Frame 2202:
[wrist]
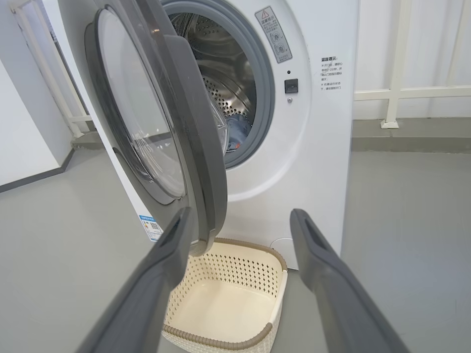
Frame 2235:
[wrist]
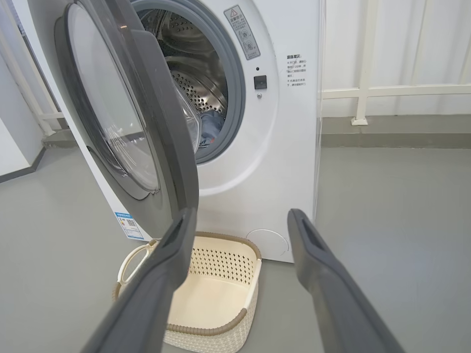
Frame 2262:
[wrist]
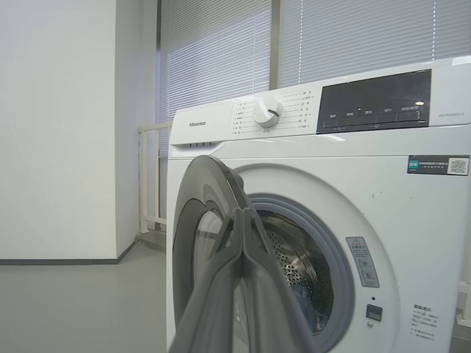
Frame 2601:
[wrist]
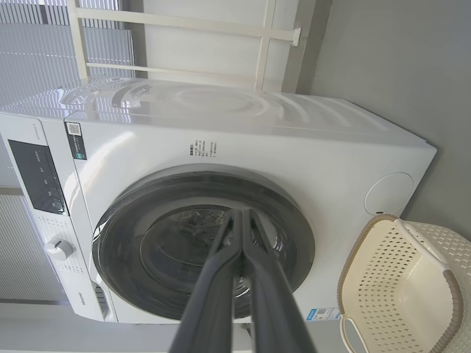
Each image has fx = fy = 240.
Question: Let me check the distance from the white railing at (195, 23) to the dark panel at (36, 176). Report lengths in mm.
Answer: Approx. 845 millimeters

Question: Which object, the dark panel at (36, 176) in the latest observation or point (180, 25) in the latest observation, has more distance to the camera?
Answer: Point (180, 25) in the latest observation

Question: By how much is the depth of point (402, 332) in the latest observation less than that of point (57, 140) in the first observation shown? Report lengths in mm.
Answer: 1094 millimeters

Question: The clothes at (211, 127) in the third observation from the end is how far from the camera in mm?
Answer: Approx. 612 millimeters

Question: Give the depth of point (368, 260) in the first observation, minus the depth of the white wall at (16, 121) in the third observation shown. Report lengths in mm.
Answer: -941 millimeters

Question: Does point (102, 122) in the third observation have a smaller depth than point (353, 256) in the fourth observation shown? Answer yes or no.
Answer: No

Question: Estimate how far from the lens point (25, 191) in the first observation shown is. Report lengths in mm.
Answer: Approx. 1402 millimeters

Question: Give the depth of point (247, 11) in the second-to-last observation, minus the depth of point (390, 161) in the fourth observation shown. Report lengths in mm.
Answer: 1116 millimeters

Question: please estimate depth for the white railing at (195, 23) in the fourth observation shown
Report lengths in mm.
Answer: Approx. 969 millimeters

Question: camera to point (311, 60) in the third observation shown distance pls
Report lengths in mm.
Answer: Approx. 1315 millimeters

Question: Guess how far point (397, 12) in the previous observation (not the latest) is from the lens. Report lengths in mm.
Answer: Approx. 1069 millimeters

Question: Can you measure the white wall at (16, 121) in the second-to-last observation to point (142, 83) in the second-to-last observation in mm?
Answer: Approx. 925 millimeters

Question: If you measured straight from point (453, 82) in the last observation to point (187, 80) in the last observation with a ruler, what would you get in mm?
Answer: Approx. 1011 millimeters

